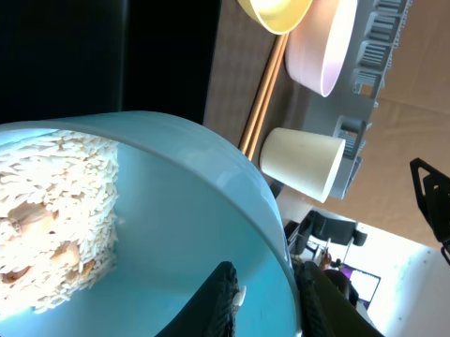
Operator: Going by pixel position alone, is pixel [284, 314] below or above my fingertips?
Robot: below
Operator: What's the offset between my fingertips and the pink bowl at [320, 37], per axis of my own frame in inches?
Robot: 2.1 right, 2.3 up and 9.4 forward
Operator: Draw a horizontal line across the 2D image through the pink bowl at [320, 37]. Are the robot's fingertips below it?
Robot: yes
